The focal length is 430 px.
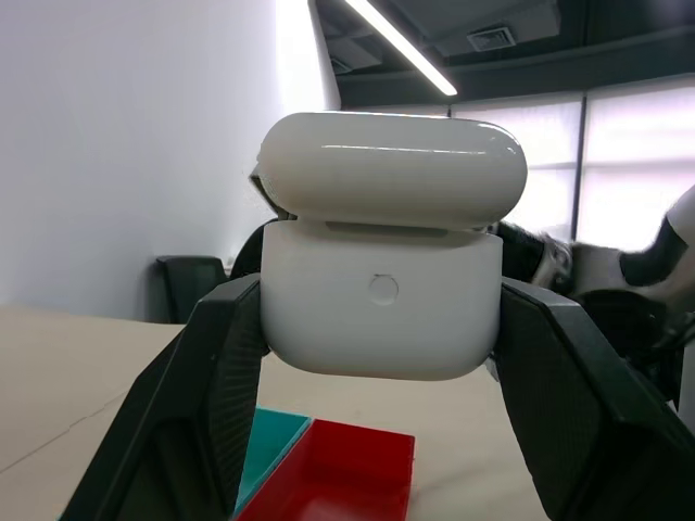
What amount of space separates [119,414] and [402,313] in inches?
2.01

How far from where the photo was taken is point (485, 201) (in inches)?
3.01

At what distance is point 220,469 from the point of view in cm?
6.7

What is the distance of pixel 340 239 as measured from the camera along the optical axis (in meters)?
0.09

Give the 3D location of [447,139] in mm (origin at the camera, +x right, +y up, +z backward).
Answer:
(18, 22, -76)

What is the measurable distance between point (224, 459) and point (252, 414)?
14 mm

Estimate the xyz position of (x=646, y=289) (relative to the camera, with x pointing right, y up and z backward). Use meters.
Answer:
(0.197, -0.018, -0.276)

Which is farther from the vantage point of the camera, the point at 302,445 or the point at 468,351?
the point at 302,445

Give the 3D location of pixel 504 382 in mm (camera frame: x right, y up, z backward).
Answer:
(33, -25, -88)

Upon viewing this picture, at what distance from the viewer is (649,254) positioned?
0.922 feet

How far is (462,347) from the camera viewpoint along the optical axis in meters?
0.08

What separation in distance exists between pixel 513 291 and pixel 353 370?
1.44 inches

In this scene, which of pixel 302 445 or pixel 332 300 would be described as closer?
pixel 332 300

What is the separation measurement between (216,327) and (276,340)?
19 mm

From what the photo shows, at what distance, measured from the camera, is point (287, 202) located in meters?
0.08

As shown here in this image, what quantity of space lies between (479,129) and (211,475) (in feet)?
0.24

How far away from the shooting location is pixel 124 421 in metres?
0.06

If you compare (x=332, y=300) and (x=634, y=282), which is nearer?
(x=332, y=300)

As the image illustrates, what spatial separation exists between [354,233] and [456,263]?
2.1 centimetres

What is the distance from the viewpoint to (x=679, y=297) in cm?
26.5

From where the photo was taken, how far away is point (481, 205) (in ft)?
0.25
